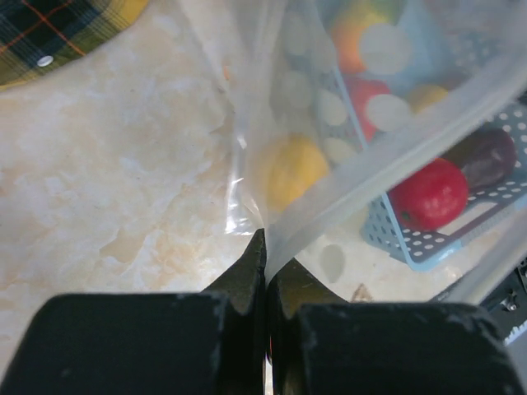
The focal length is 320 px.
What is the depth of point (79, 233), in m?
0.288
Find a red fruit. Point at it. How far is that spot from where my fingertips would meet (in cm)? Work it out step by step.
Where the fingertips would meet: pixel (269, 239), depth ~ 14.9 cm
Red fruit: pixel (431, 197), depth ~ 31.5 cm
Forward = object depth - fingertip depth = 31.5 - 14.9 = 16.6 cm
Right of the fingertips ~ 16.0 cm
Down from the fingertips ~ -1.9 cm
Total distance = sqrt(forward**2 + right**2 + down**2) = sqrt(16.6**2 + 16.0**2 + (-1.9)**2) = 23.1 cm
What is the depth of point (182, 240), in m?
0.316
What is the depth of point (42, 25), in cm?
26.7
